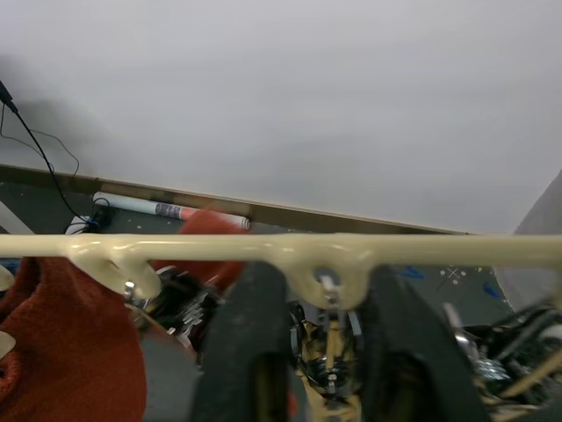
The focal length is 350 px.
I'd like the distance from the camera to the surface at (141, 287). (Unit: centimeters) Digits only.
11

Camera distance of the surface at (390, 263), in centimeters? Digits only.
8

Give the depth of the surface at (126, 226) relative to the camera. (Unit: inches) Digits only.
47

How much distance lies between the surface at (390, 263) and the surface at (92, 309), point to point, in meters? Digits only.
0.14

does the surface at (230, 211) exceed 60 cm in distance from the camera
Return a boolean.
True

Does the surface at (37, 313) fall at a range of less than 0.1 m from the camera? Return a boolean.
False

